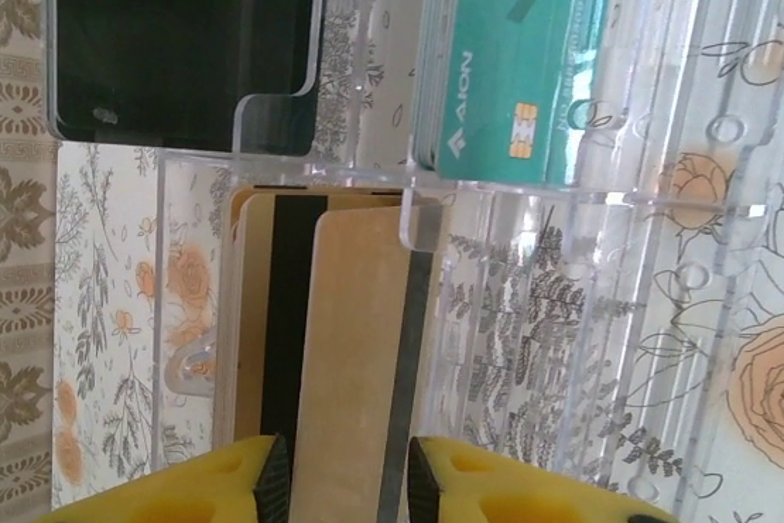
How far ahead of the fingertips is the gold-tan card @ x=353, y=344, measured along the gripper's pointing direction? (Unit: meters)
0.025 metres
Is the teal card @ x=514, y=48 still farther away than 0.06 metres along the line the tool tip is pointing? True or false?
false
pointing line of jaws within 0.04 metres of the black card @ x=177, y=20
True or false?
false
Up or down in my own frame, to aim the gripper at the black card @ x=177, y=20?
up
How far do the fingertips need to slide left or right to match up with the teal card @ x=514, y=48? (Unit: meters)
0.033 metres to the right
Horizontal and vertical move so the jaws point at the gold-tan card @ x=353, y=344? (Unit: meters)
0.002 metres to the right, 0.007 metres up
